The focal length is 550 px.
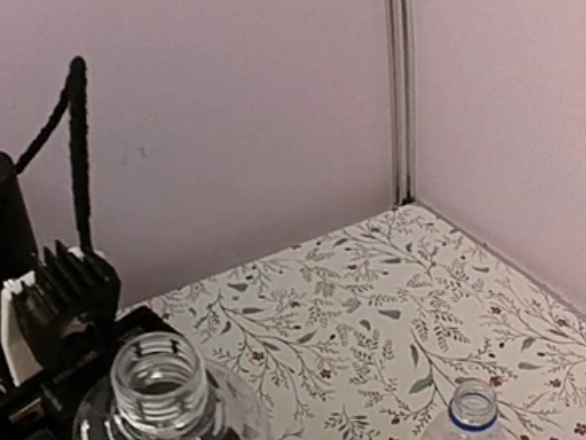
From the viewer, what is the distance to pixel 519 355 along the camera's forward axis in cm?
61.6

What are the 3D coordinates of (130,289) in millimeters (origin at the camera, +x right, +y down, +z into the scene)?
(-253, 108, 826)

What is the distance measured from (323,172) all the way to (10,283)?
0.756 m

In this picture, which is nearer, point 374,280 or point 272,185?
point 374,280

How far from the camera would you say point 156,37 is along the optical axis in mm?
691

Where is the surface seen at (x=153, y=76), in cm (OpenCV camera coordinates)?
(-18.7, -19.7, 71.2)

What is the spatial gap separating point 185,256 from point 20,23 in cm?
43.3

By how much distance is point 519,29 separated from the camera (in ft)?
2.116

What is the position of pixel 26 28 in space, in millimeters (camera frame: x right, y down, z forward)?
(-328, -247, 602)

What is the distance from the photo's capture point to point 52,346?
0.178 m

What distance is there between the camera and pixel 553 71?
0.619 metres

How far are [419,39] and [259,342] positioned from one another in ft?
1.735

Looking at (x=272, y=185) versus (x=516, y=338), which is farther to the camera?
(x=272, y=185)

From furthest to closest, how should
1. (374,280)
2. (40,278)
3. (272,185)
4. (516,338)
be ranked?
1. (272,185)
2. (374,280)
3. (516,338)
4. (40,278)

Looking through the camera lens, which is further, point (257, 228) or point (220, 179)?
point (257, 228)

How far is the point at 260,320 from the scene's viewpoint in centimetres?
72.4

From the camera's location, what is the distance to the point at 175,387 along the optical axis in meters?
0.147

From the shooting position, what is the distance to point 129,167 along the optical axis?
0.748 m

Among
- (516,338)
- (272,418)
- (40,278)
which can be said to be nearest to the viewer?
(40,278)

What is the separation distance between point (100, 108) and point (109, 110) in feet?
0.044

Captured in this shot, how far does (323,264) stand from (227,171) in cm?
20.2

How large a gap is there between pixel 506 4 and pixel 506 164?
227mm

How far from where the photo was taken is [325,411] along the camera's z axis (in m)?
0.578
